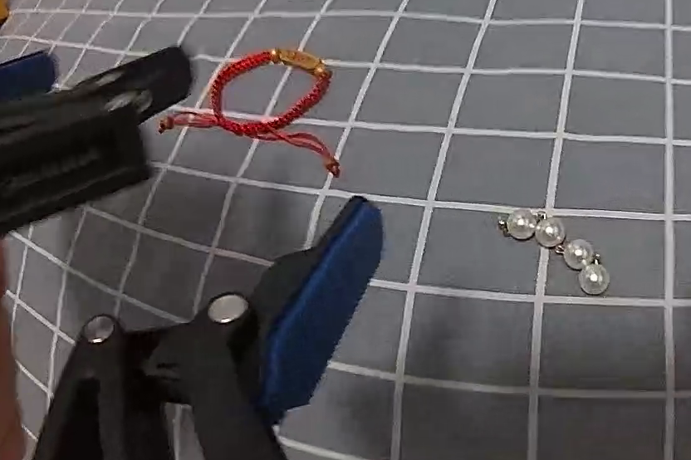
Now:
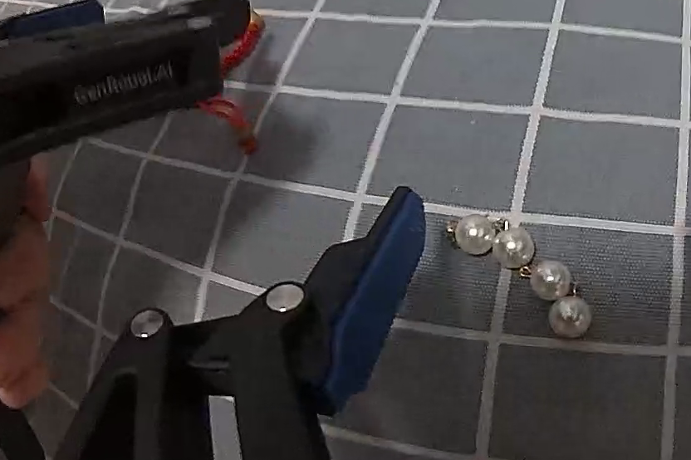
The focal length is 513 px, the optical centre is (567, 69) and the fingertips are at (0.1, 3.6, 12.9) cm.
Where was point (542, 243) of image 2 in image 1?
[571, 229]
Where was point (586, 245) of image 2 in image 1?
[603, 229]
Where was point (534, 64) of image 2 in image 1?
[555, 101]
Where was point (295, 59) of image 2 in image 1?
[363, 100]
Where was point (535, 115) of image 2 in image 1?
[559, 139]
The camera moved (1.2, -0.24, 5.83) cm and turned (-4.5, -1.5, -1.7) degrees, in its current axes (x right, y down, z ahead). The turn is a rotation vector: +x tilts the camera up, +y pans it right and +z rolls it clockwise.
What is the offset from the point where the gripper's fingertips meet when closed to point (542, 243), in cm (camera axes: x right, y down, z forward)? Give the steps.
In image 1: (571, 229)
Lens distortion: small
Without the rotation = (571, 229) rotated by (4.5, 1.5, 1.7) degrees = (580, 186)
Disparity in y = 186 − 243 = -57 px
Pixels from centre = 186 − 69 = 117 px
Depth = (focal length × move down − pixels from centre × move ahead) / disparity = (513 × (-0.24) − 117 × 5.83) / (-57) = (-123.12 − 682.11) / (-57) = -805.23 / (-57) = 14.1 cm
Right of the camera ≈ -0.7 cm
Down from the camera ≈ 5.0 cm
From the fingertips = (right, down, depth) − fingertips = (-0.7, 5.0, 14.1) − (0.1, 3.6, 12.9) = (-0.8, 1.4, 1.2) cm
If I closed now, would that point be between the fingertips? maybe
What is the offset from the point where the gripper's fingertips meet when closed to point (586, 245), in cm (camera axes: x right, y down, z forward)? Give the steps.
In image 1: (603, 229)
Lens distortion: small
Without the rotation = (603, 229) rotated by (4.5, 1.5, 1.7) degrees = (612, 187)
Disparity in y = 187 − 245 = -58 px
Pixels from centre = 187 − 69 = 118 px
Depth = (focal length × move down − pixels from centre × move ahead) / disparity = (513 × (-0.24) − 118 × 5.83) / (-58) = (-123.12 − 687.94) / (-58) = -811.06 / (-58) = 14.0 cm
Right of the camera ≈ 0.5 cm
Down from the camera ≈ 5.0 cm
From the fingertips = (right, down, depth) − fingertips = (0.5, 5.0, 14.0) − (0.1, 3.6, 12.9) = (0.4, 1.4, 1.1) cm
If I closed now, would that point be between the fingertips? maybe
